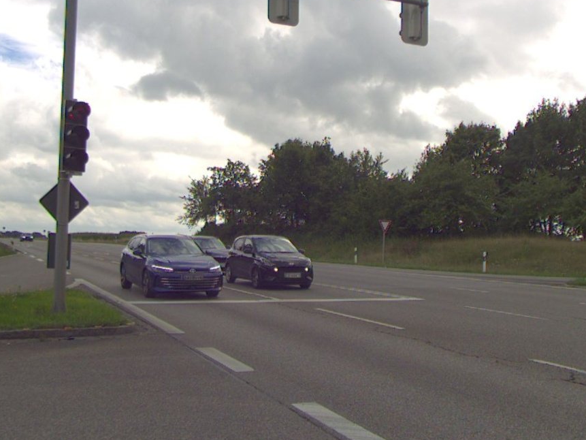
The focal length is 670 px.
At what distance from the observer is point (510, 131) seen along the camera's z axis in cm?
6343

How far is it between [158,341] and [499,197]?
45.2m

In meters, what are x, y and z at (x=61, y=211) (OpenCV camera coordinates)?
(-3.82, -0.14, 10.77)

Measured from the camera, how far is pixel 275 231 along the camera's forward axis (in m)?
66.2

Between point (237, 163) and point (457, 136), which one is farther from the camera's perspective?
point (237, 163)

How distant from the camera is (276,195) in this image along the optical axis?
208ft

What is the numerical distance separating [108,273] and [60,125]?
12296 mm

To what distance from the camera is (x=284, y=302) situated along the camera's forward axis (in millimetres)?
14274

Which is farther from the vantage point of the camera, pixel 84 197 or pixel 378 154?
pixel 378 154

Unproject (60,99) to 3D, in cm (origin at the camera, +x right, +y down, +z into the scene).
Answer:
(-376, -188, 1061)

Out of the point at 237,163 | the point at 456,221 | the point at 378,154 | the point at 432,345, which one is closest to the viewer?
the point at 432,345

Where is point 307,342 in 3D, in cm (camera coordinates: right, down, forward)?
(18, 160, 918)

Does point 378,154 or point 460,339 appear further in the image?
point 378,154

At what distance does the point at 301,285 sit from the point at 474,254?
2586 cm

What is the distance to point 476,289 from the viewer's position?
18.4m

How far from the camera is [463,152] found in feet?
204

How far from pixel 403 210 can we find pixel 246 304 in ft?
130

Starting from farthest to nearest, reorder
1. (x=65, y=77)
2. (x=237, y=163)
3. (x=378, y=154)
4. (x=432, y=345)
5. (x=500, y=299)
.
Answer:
(x=237, y=163), (x=378, y=154), (x=500, y=299), (x=65, y=77), (x=432, y=345)

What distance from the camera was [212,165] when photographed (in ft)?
248

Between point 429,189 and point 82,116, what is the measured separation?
42.1 m

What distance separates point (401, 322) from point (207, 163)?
217 ft

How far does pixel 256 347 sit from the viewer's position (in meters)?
8.55

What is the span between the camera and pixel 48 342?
8649 mm
